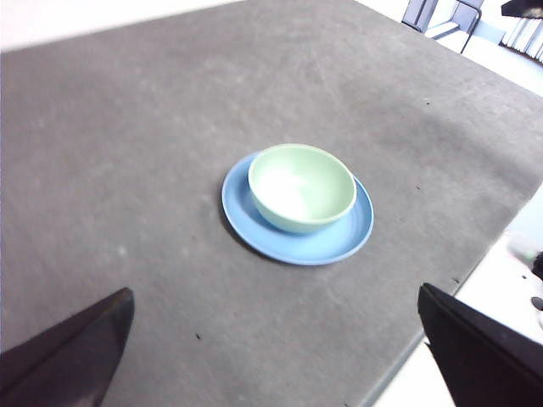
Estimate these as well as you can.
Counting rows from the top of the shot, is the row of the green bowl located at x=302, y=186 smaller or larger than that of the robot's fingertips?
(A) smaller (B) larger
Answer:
(A) smaller
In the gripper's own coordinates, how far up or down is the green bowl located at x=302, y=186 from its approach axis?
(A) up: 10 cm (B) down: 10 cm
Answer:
(B) down: 10 cm
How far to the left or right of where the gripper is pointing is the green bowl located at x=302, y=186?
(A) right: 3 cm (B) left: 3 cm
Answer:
(A) right: 3 cm
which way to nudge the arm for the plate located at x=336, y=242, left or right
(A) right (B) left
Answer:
(A) right
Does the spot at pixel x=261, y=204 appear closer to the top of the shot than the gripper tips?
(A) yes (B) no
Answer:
(A) yes
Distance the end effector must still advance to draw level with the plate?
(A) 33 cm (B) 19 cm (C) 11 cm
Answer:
(A) 33 cm
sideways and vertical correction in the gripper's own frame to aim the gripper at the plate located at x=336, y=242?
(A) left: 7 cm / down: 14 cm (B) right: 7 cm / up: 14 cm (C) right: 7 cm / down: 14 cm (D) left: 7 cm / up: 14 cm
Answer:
(C) right: 7 cm / down: 14 cm
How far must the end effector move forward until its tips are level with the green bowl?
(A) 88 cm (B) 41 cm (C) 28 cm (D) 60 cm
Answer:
(B) 41 cm
